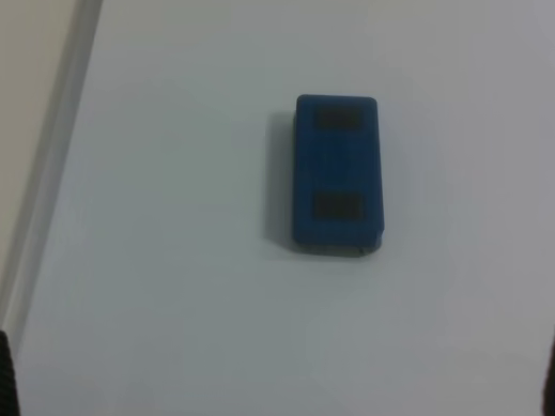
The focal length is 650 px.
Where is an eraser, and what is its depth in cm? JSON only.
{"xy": [338, 173], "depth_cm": 41.9}
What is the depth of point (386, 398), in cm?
37.1
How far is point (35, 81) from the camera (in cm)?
48.6
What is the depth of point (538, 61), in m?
0.488
